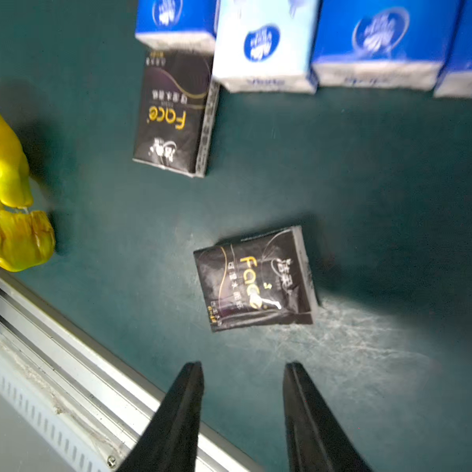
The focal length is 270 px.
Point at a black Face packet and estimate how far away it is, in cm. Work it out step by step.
Position in the image: (255, 274)
Edge pixels: (204, 297), (310, 273)
Apparent size = √((310 - 204)² + (297 - 273)²) = 109 px
Physical size ≈ 6.3 cm
Depth = focal length · physical size / apparent size = 270 · 6.3 / 109 = 15.6 cm
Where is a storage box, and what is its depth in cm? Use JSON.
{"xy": [383, 43], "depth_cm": 11.1}
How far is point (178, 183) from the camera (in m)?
0.19
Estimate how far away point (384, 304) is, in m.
0.14
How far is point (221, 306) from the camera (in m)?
0.15
